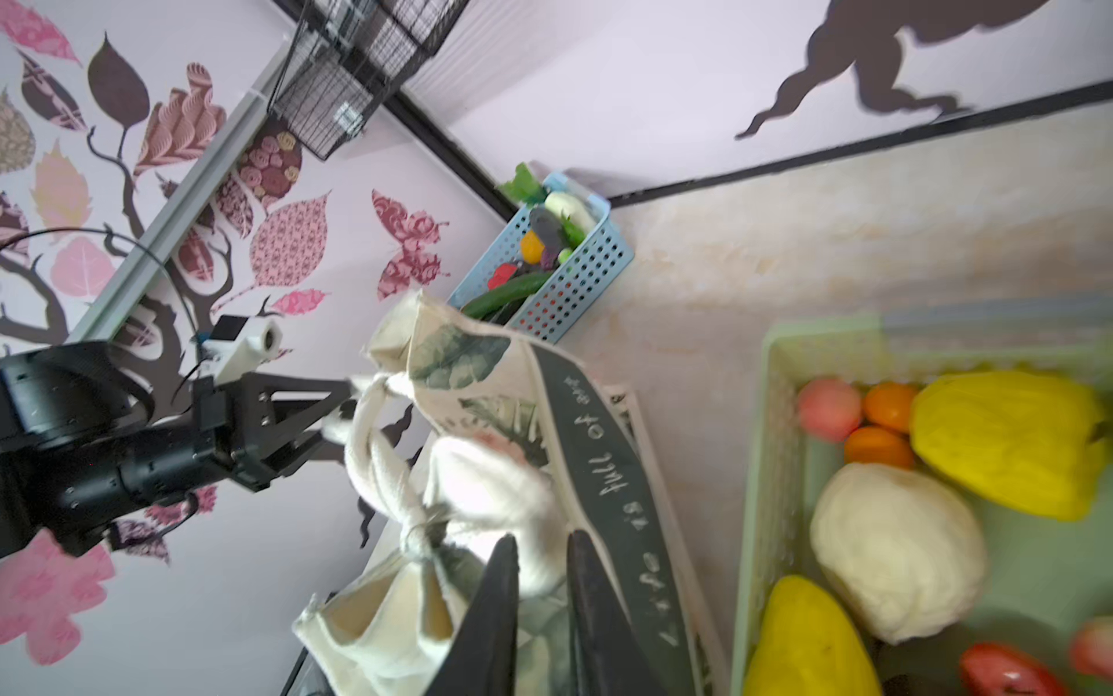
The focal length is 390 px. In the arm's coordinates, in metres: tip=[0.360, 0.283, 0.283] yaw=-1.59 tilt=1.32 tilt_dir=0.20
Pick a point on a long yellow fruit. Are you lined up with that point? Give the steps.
Long yellow fruit: at (809, 658)
Going straight down, the gripper lands at: (776, 640)
Gap right in the image ≈ 0.011 m
Gap up in the image ≈ -0.008 m
Image right, in the arm's axes = (cos(yaw), sin(yaw)) = (cos(-1.59), sin(-1.59)) = (-0.019, -1.000)
Image up, in the arm's axes = (-sin(yaw), cos(yaw)) = (1.000, -0.019)
Move = gap right * image right + gap up * image up = 0.011 * (-0.019, -1.000) + (-0.008) * (1.000, -0.019) = (-0.008, -0.011) m
Target = tip + move = (0.360, 0.283) + (-0.008, -0.011) = (0.352, 0.272) m
Length of the move = sqrt((-0.008)^2 + (-0.011)^2) = 0.014 m
Lined up (within 0.02 m)? 0.014 < 0.02, so yes
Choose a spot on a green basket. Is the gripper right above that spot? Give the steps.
Green basket: at (917, 351)
Going straight down, the gripper lands at: (776, 640)
Gap right in the image ≈ 0.124 m
Gap up in the image ≈ 0.120 m
Image right, in the arm's axes = (cos(yaw), sin(yaw)) = (cos(-1.59), sin(-1.59)) = (-0.019, -1.000)
Image up, in the arm's axes = (-sin(yaw), cos(yaw)) = (1.000, -0.019)
Move = gap right * image right + gap up * image up = 0.124 * (-0.019, -1.000) + 0.120 * (1.000, -0.019) = (0.118, -0.126) m
Target = tip + move = (0.360, 0.283) + (0.118, -0.126) = (0.478, 0.157) m
Length of the move = sqrt(0.118^2 + (-0.126)^2) = 0.173 m
Lined up (within 0.02 m)? 0.173 >= 0.02, so no
